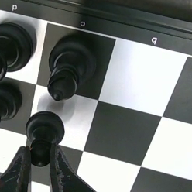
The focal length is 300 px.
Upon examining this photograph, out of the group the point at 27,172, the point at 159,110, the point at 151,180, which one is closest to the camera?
the point at 27,172

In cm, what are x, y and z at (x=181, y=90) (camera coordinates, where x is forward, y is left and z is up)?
(16.4, -4.3, 0.3)

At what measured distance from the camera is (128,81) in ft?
0.538

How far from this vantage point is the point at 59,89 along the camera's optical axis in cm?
12.1

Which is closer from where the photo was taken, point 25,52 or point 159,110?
point 25,52

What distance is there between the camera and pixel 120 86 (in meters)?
0.165

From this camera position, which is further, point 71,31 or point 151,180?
point 151,180

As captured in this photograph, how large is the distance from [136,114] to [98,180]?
53mm

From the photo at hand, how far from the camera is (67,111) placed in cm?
17.4

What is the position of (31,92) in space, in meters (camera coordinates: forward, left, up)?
(0.170, 0.037, 0.002)

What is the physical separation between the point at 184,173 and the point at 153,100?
5.2cm

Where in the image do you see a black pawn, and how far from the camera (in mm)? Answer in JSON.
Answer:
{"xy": [44, 127], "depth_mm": 153}

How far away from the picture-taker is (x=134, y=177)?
0.623 feet

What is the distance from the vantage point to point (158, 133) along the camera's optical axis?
0.176m

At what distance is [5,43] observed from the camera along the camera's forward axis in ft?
0.467

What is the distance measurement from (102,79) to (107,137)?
3.6cm

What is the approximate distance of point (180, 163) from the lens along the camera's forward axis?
0.183 metres
